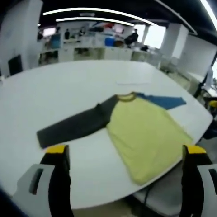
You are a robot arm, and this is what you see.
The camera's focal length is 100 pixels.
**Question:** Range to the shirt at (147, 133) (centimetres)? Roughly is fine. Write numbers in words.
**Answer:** thirty-six centimetres

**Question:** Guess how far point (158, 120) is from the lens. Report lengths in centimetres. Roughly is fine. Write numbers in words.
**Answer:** forty-two centimetres

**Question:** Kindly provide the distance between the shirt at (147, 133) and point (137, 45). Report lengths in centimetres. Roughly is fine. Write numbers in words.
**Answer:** three hundred seventy-three centimetres

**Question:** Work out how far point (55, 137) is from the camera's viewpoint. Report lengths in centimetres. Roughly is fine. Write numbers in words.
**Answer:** thirty-one centimetres

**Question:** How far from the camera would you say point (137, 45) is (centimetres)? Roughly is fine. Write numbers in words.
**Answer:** two hundred ninety-eight centimetres

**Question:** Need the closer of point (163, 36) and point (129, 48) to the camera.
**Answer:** point (129, 48)

